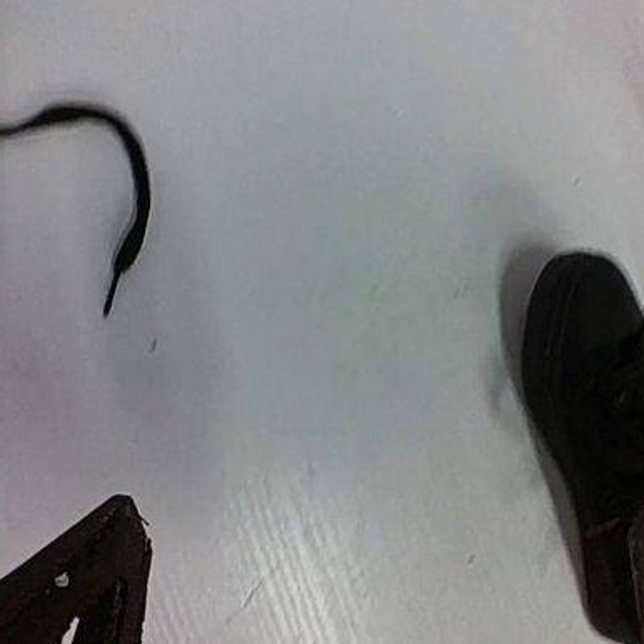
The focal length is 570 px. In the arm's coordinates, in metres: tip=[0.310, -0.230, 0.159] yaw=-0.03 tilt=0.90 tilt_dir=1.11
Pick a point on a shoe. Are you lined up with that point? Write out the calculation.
Shoe: pixel (593, 394)
Where the gripper would land, going straight down: (227, 474)
Gap right in the image: about 0.170 m
Gap up in the image: about 0.038 m
Image right, in the arm's axes = (cos(yaw), sin(yaw)) = (cos(-0.03), sin(-0.03)) = (1.000, -0.030)
Image up, in the arm's axes = (-sin(yaw), cos(yaw)) = (0.030, 1.000)
Move = gap right * image right + gap up * image up = 0.170 * (1.000, -0.030) + 0.038 * (0.030, 1.000) = (0.171, 0.033) m
Target = tip + move = (0.310, -0.230) + (0.171, 0.033) = (0.481, -0.197) m
Length of the move = sqrt(0.171^2 + 0.033^2) = 0.174 m
Lined up (within 0.02 m)? 0.174 >= 0.02, so no
